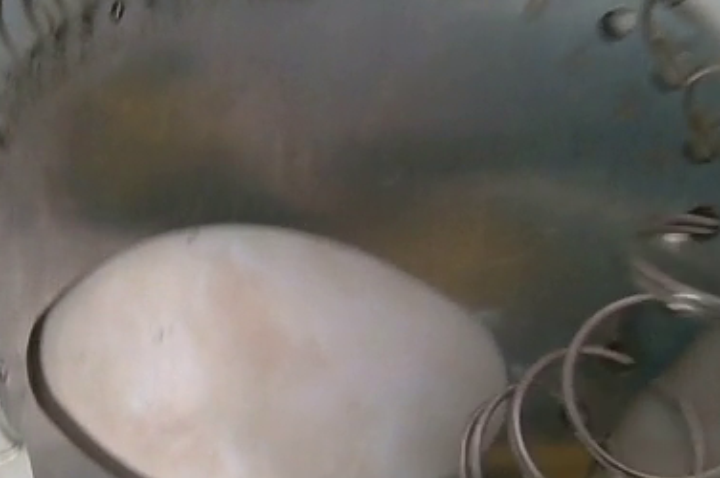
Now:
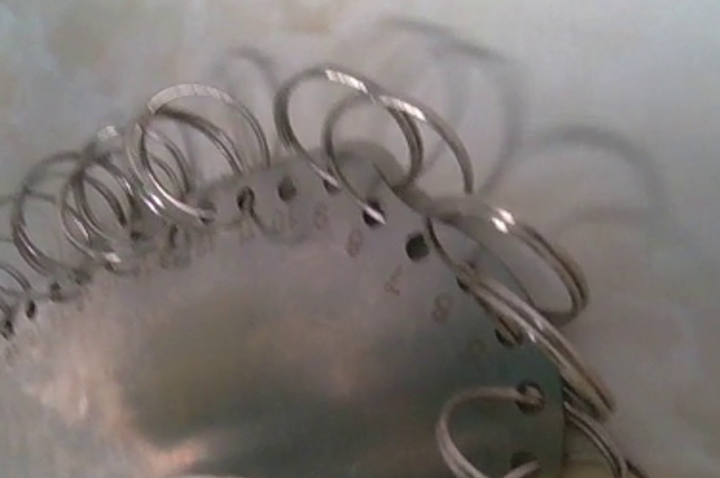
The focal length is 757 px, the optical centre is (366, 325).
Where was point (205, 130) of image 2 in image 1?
out of view
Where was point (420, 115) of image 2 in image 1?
out of view
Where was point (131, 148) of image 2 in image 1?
out of view
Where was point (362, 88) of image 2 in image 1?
out of view
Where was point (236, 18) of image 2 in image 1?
out of view
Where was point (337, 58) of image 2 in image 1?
out of view
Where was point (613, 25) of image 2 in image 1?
out of view
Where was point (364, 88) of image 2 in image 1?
out of view
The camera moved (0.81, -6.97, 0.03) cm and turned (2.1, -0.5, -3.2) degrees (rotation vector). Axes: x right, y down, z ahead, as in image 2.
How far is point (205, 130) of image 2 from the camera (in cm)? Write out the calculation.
In image 1: out of view, so can't triangulate
Depth ≈ 14.2 cm
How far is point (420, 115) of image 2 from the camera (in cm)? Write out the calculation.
In image 1: out of view, so can't triangulate
Depth ≈ 11.3 cm
